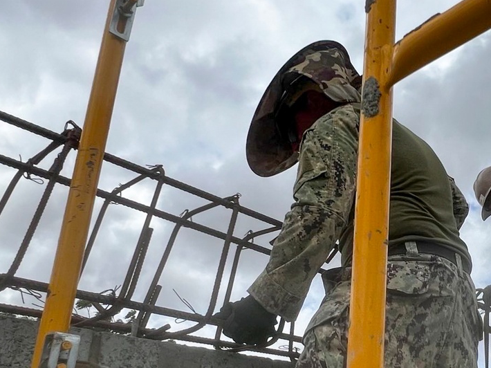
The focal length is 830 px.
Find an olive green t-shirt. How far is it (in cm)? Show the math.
Location: (415, 198)
Endpoints: (410, 131), (420, 240)
Span in pixels = √((420 - 410)² + (240 - 131)²) = 109 px
True span ≈ 28.2 cm
Depth = focal length × true span / span in pixels = 830 × 28.2 / 109 = 214.7 cm
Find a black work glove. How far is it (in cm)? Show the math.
Location: (247, 322)
Endpoints: (218, 312), (276, 332)
Span in pixels = √((276 - 218)² + (332 - 312)²) = 61 px
True span ≈ 14.7 cm
Depth = focal length × true span / span in pixels = 830 × 14.7 / 61 = 200.0 cm
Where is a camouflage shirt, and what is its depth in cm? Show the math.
Location: (335, 207)
Endpoints: (248, 290), (435, 155)
Span in pixels = √((435 - 248)² + (290 - 155)²) = 231 px
True span ≈ 54.7 cm
Depth = focal length × true span / span in pixels = 830 × 54.7 / 231 = 196.5 cm
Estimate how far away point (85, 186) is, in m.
1.65
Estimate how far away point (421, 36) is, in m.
1.36
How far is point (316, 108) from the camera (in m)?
2.30
